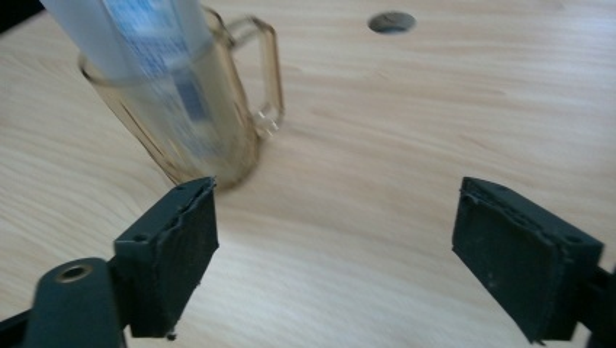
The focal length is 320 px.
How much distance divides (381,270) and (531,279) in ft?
0.36

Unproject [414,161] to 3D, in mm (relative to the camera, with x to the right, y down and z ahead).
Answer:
(74, -8, 217)

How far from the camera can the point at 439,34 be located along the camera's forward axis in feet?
1.02

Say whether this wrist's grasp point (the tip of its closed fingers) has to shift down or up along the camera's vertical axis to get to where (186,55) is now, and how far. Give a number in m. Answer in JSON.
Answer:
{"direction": "up", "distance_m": 0.066}

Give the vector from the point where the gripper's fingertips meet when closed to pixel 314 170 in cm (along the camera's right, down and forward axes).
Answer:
(-0.4, -0.9, 11.2)

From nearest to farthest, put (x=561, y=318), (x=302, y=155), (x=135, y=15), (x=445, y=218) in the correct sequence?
(x=561, y=318) → (x=135, y=15) → (x=445, y=218) → (x=302, y=155)

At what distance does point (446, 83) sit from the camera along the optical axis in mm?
264

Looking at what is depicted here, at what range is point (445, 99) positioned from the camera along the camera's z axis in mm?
251

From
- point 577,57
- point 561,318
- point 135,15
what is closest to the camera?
point 561,318

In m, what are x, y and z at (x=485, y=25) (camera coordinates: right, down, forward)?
(0.176, -0.147, 0.310)

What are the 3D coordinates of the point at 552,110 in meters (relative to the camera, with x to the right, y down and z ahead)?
(0.179, -0.046, 0.229)

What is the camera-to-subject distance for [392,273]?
0.17 metres

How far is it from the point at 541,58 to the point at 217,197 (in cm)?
29.0

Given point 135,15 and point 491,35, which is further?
point 491,35

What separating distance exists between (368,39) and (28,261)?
0.34 meters

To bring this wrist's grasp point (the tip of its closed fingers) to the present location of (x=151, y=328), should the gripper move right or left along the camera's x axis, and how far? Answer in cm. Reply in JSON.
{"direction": "left", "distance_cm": 4.2}

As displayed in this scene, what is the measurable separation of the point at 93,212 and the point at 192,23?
0.16 metres

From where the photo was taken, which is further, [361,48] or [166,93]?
[361,48]

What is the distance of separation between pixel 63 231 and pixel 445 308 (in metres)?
0.25

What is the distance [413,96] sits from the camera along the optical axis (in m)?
0.26

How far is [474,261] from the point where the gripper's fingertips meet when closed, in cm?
4.9

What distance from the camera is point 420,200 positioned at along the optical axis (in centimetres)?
19.8

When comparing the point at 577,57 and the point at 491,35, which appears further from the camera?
the point at 491,35

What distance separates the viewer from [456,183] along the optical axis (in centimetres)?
20.2

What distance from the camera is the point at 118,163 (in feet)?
0.85

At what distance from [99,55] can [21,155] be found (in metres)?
0.21

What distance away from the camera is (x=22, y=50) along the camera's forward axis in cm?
42.8
